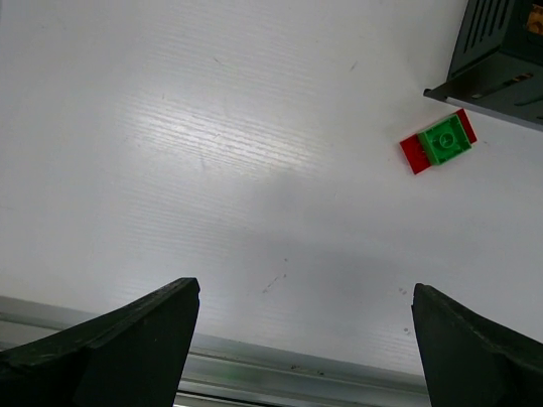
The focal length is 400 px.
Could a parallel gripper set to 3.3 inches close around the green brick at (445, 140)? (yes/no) yes
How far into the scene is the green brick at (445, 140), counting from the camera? 33.9 centimeters
